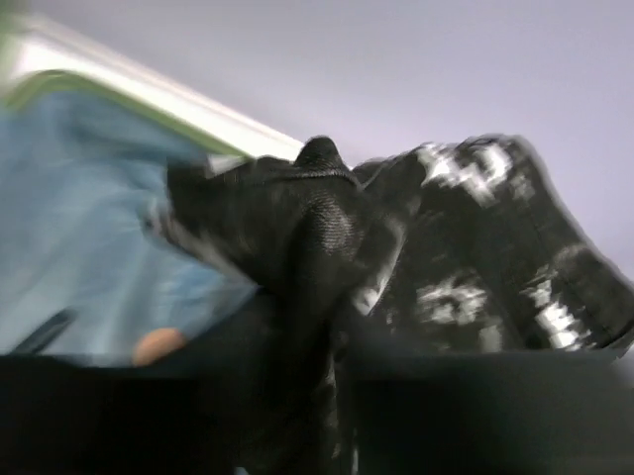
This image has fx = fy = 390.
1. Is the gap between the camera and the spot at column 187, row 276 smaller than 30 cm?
No.
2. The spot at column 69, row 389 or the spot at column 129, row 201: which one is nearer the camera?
spot at column 69, row 389
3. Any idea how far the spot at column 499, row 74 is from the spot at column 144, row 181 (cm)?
43.7
